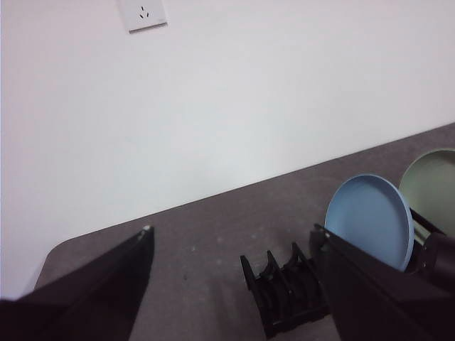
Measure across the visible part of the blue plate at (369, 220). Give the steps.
Real size ≈ 16.6 cm
Edges: (335, 192), (414, 238)
Size in pixels = √((414 − 335)² + (238 − 192)²) = 91 px
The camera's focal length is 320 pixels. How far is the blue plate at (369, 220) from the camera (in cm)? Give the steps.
Distance = focal length × real size / size in pixels = 320 × 16.6 / 91 = 58.4 cm
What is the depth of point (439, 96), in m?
0.990
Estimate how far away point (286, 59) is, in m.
0.836
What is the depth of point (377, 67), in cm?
90.3
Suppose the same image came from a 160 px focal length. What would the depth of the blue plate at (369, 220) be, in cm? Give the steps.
Distance = focal length × real size / size in pixels = 160 × 16.6 / 91 = 29.2 cm
